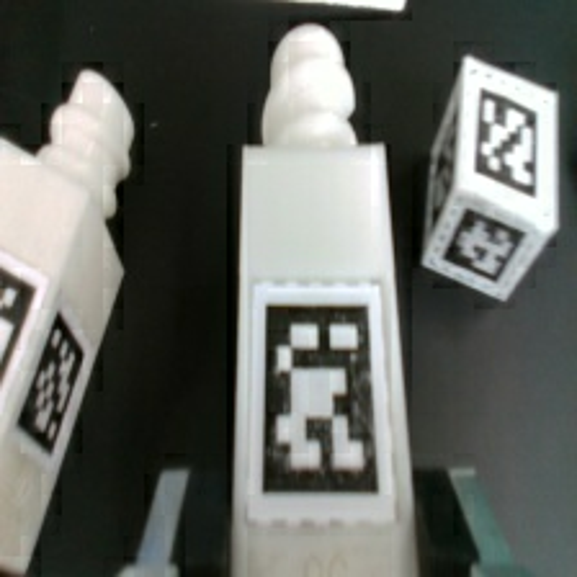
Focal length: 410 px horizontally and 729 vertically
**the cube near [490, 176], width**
4.4 centimeters

